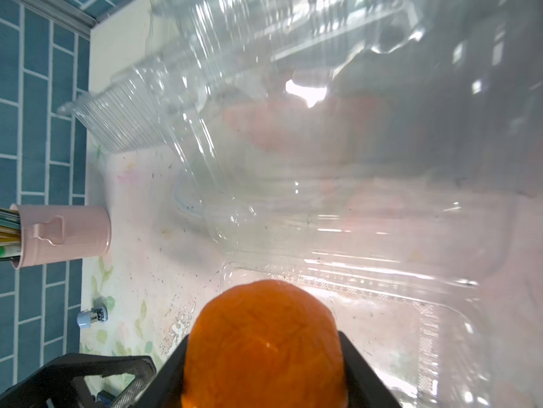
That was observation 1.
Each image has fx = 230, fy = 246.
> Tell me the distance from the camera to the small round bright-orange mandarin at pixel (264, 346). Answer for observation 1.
2.6 inches
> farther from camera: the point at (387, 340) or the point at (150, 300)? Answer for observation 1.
the point at (150, 300)
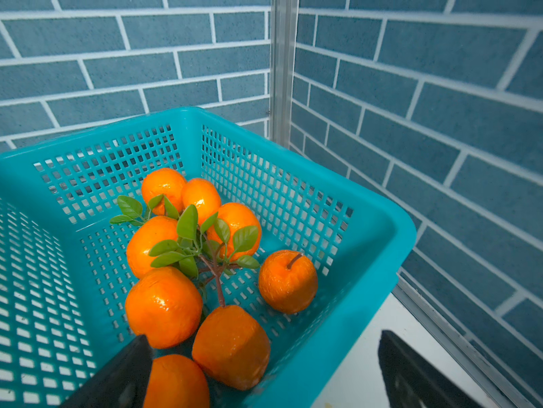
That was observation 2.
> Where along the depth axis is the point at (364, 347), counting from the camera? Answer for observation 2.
8.7 inches
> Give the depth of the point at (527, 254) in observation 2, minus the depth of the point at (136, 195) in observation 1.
-6.3 inches
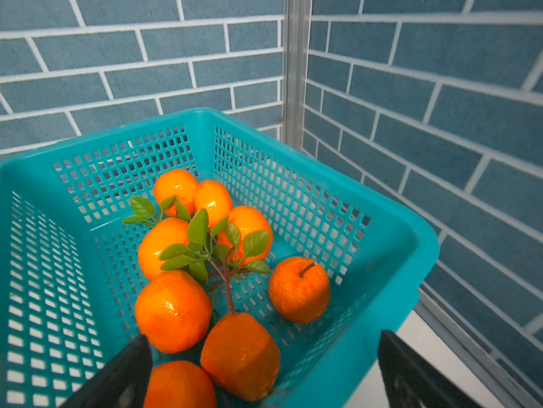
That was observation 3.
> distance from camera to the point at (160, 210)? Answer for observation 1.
13.0 inches
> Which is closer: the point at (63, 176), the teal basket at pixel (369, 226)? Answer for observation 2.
the teal basket at pixel (369, 226)
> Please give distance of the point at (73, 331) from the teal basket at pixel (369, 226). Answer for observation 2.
10.5 inches
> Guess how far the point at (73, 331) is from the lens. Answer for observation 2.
7.2 inches
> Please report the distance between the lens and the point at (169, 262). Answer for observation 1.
12.5 inches
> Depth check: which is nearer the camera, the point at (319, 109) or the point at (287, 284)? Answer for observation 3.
the point at (287, 284)
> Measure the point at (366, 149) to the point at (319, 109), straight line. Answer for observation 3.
4.9 inches
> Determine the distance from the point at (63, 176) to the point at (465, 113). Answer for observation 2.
17.2 inches
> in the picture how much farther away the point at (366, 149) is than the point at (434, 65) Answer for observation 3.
3.9 inches
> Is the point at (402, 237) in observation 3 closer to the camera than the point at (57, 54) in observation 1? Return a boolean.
true
